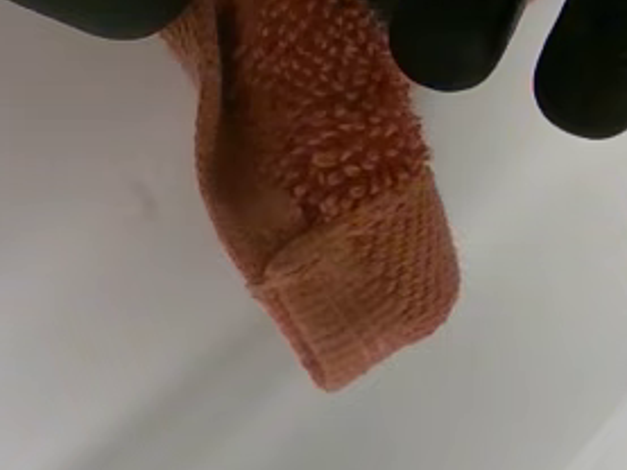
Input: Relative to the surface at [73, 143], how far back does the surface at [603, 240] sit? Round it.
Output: Roughly 2 inches.
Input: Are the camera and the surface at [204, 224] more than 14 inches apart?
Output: No.
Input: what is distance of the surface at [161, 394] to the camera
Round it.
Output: Roughly 8 inches.
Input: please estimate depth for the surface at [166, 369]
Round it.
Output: Roughly 8 inches.
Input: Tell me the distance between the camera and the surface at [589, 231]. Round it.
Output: Roughly 10 inches.
